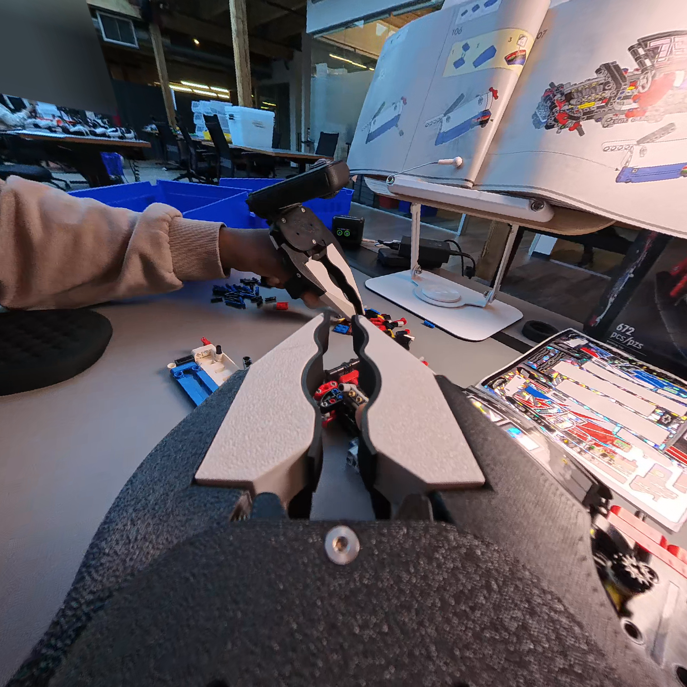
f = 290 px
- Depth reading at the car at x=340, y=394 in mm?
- 242 mm
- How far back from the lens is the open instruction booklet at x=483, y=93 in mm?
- 326 mm
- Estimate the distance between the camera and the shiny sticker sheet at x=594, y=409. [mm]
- 272 mm
